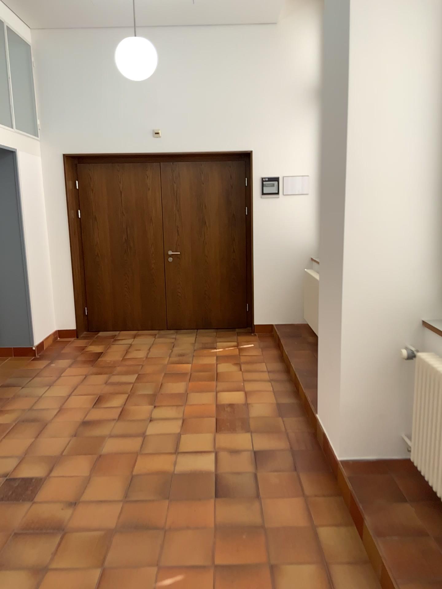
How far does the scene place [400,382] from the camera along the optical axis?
279 cm

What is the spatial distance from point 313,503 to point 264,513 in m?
0.27

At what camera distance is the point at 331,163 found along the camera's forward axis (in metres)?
2.73

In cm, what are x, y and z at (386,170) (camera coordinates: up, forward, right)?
(62, 258, 88)

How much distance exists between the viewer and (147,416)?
145 inches

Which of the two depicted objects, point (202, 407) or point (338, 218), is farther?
point (202, 407)

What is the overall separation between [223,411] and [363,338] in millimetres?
1428

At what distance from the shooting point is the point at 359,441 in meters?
2.85

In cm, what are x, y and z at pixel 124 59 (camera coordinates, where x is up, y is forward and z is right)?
(196, 421, -82)

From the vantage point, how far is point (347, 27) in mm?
2473

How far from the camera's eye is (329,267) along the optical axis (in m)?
2.91

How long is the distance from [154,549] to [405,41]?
2.77 m

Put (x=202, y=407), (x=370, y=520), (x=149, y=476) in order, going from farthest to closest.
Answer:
(x=202, y=407)
(x=149, y=476)
(x=370, y=520)

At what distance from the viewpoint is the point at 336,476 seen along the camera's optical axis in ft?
9.18

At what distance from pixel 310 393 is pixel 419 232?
1.79m

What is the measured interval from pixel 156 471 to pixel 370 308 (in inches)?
62.1

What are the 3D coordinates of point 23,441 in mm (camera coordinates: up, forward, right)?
(-1037, 3301, -1329)

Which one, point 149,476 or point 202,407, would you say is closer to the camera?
point 149,476

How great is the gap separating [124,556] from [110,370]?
2578 mm

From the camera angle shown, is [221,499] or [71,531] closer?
[71,531]

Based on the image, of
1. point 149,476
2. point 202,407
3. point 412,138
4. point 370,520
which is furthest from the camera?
point 202,407

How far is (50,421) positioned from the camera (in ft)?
11.8

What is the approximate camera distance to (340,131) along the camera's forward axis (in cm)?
260
